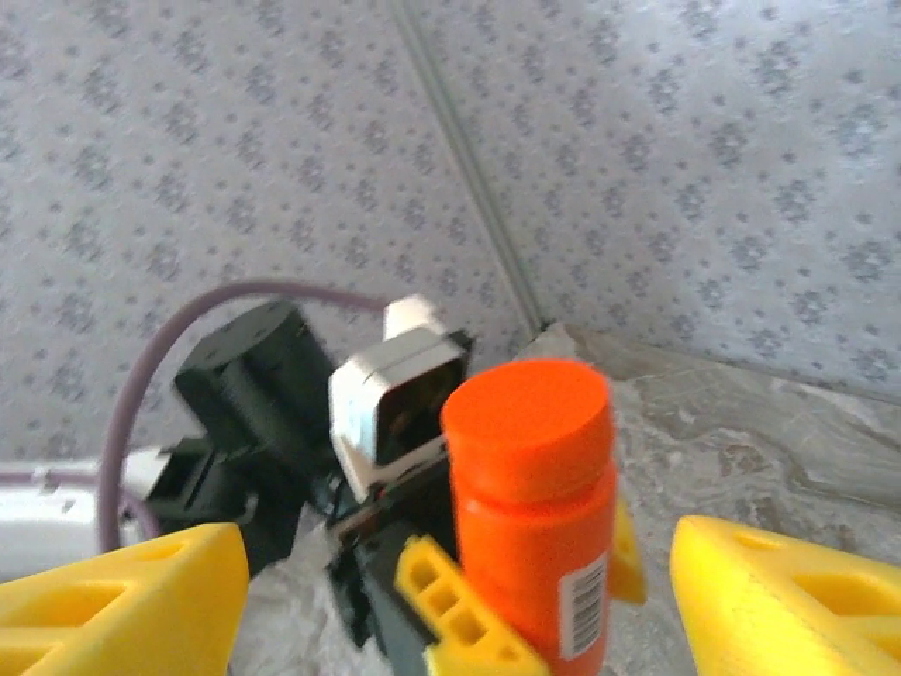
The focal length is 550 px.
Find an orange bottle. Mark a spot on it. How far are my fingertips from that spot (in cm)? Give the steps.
Where the fingertips would meet: pixel (458, 546), depth ≈ 9.3 cm
Orange bottle: pixel (527, 426), depth ≈ 15.3 cm
Ahead = object depth − fingertip depth = 15.3 − 9.3 = 6.0 cm
Right of the fingertips ≈ 2.0 cm
Down from the fingertips ≈ -1.1 cm
Total distance = √(ahead² + right² + down²) = √(6.0² + 2.0² + (-1.1)²) = 6.4 cm
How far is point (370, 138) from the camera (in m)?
0.818
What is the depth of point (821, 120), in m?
0.484
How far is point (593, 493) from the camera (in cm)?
15.7
